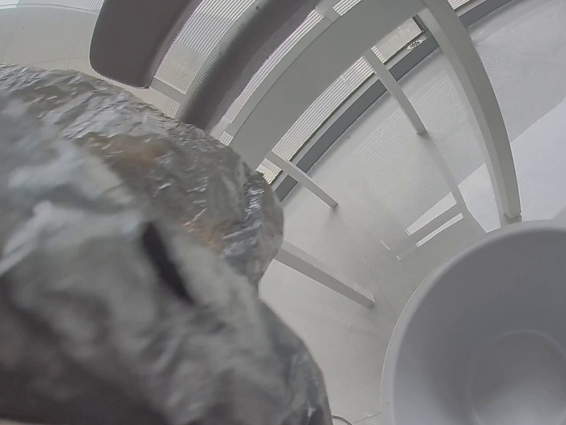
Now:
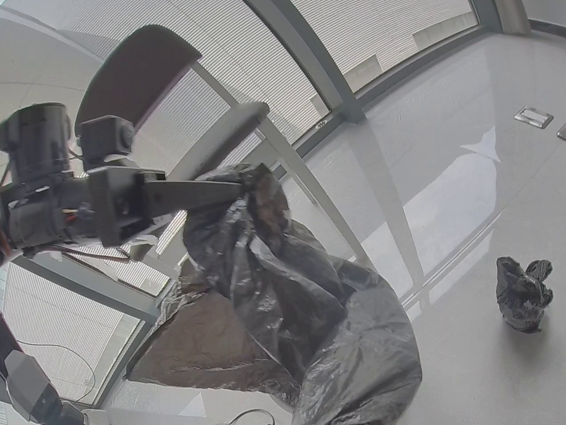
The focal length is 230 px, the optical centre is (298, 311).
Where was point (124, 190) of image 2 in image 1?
moved
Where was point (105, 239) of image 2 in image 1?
moved
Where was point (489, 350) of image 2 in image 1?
out of view
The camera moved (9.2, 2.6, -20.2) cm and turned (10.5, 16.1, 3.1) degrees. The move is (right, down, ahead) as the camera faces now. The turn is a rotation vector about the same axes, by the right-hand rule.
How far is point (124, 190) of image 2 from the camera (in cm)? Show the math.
In image 1: it moved, so can't triangulate
Depth ≈ 11.4 cm
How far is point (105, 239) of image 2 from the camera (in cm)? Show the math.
In image 1: it moved, so can't triangulate
Depth ≈ 11.3 cm
